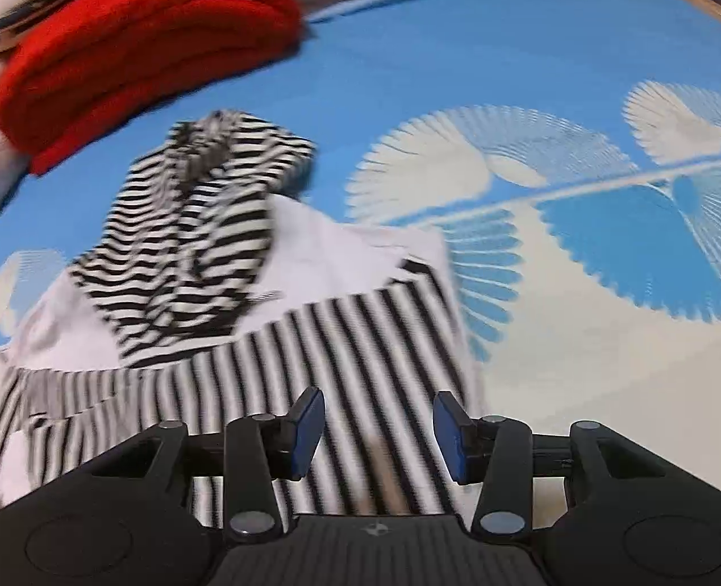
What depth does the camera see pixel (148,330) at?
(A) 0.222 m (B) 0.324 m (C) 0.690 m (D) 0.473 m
B
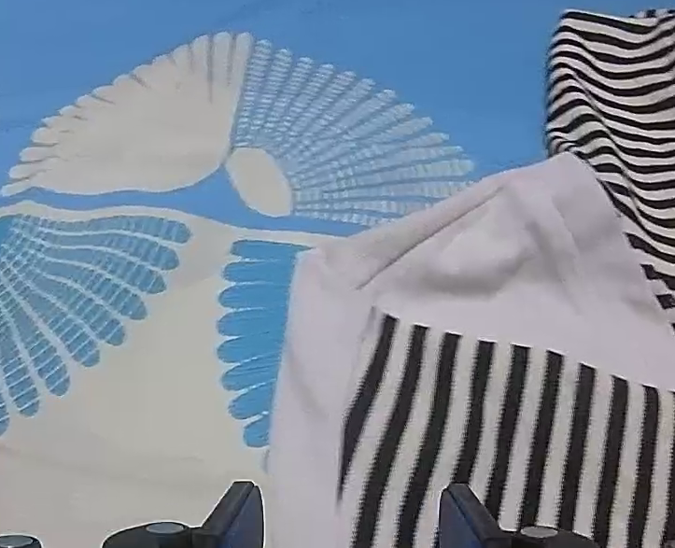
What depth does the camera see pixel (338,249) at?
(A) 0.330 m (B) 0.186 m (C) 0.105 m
A
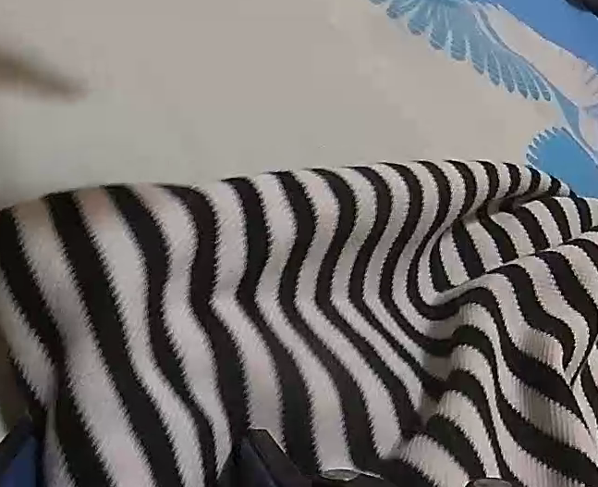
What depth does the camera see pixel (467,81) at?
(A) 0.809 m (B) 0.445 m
B
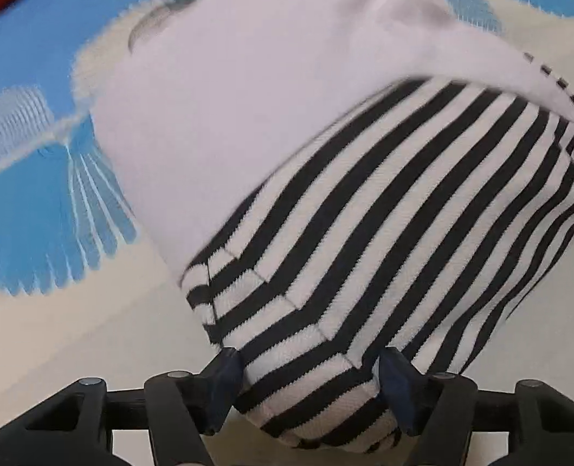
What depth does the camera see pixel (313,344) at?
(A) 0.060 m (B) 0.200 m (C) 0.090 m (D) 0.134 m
D
